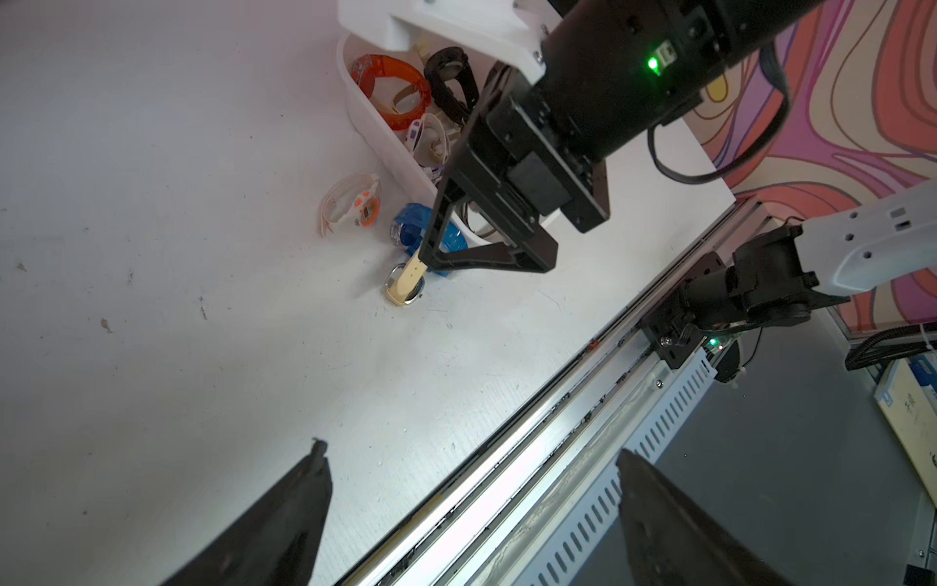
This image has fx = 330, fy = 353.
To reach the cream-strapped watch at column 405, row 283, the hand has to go left.
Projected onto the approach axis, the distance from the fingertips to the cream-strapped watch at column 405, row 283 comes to 0.176 m.
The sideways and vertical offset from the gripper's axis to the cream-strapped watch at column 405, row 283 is 0.051 m to the left and 0.028 m down.
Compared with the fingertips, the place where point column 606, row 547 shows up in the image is lower.
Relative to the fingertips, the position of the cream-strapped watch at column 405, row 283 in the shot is higher.
